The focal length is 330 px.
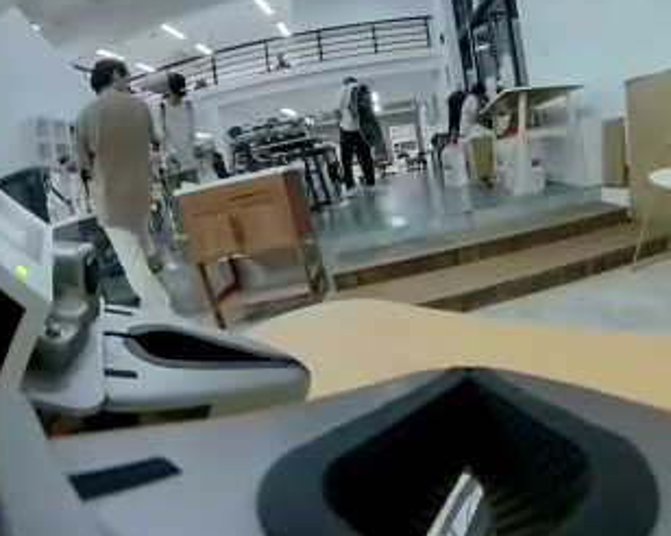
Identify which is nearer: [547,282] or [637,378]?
[637,378]

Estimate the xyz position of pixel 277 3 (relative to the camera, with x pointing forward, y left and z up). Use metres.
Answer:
(4.814, 1.347, 4.353)

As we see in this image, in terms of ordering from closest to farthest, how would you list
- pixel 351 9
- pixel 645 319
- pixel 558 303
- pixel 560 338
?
pixel 560 338 → pixel 645 319 → pixel 558 303 → pixel 351 9

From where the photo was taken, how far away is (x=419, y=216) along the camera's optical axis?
2.171 m

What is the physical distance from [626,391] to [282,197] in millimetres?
1579

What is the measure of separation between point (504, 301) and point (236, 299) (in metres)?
1.449

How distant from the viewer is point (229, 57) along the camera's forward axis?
536.6 centimetres

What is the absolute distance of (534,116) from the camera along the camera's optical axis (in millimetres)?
2372

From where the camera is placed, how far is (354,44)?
480.7 centimetres

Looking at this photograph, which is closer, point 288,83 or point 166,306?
point 166,306

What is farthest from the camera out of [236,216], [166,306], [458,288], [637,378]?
[166,306]

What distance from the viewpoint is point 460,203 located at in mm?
2275

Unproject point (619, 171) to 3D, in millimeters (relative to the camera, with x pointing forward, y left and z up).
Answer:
(1496, -1776, 581)

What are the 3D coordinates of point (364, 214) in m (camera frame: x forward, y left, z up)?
(2.757, -0.231, 0.438)

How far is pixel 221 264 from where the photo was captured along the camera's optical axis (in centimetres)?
214.7

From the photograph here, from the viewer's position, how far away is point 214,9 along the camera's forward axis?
506.5 cm

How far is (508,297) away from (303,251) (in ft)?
3.420

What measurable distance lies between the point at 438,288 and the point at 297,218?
0.795m

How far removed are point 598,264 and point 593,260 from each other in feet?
0.124

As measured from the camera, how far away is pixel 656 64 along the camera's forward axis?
0.955 metres

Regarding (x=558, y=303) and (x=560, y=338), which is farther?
(x=558, y=303)

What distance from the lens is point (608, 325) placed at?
0.922m

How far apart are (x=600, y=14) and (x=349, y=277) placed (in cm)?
235.5
